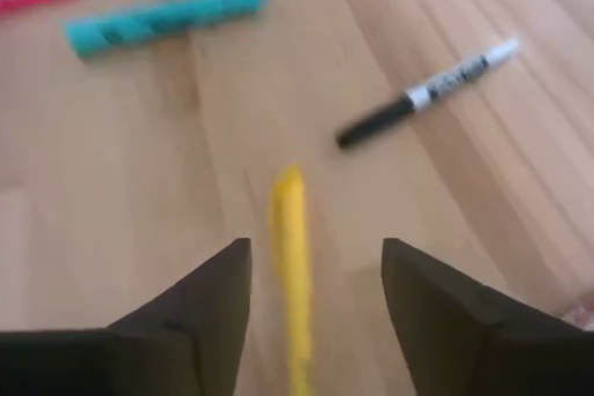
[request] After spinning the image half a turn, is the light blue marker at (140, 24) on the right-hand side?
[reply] yes
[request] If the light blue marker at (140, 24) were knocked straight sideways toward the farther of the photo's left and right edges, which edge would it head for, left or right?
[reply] right
